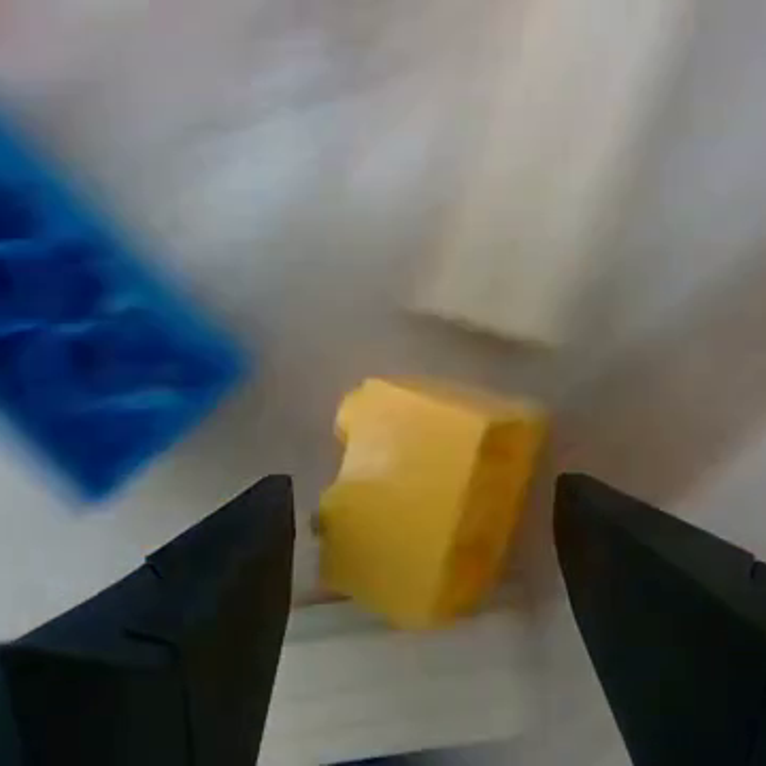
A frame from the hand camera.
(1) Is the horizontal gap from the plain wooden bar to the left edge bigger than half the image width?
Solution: Yes.
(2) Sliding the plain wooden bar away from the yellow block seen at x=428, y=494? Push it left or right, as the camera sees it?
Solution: Right.
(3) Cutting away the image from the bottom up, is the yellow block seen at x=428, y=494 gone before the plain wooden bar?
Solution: Yes.
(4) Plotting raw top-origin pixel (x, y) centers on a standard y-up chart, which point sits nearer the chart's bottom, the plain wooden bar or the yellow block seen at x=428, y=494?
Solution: The plain wooden bar.
